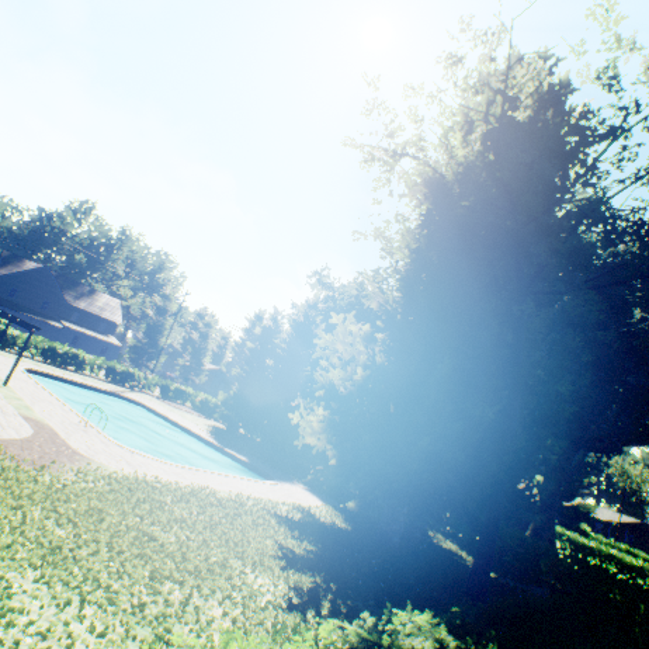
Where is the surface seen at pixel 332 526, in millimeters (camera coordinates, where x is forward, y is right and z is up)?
(18740, 252, -8017)

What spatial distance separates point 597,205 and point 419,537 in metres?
16.6

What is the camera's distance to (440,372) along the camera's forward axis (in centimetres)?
1732

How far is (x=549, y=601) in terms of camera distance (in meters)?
11.9

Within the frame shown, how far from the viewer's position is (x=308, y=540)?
15.6 meters

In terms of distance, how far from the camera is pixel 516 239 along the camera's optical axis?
1662 centimetres

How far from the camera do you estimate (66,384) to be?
33.8 m

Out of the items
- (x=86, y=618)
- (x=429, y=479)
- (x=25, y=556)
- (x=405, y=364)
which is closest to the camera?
(x=86, y=618)

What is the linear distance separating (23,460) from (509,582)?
68.9 ft

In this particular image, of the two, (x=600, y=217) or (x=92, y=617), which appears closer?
(x=92, y=617)

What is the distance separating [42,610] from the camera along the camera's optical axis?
21.7ft

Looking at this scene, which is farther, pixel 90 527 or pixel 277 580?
pixel 277 580

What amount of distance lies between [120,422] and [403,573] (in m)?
28.2

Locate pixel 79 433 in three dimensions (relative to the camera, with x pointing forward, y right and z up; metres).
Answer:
(18.00, -9.99, -4.40)

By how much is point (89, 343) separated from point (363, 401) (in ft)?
219

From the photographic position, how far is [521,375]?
16806 millimetres

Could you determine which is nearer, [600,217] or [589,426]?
[600,217]

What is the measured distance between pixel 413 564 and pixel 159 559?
451 inches

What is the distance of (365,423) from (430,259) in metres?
7.47

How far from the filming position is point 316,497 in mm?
24388

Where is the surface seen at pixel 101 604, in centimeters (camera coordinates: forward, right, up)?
(727, -356, -444)

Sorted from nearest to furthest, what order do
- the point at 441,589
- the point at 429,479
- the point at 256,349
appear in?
the point at 441,589 → the point at 429,479 → the point at 256,349

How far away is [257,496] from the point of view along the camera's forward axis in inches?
762
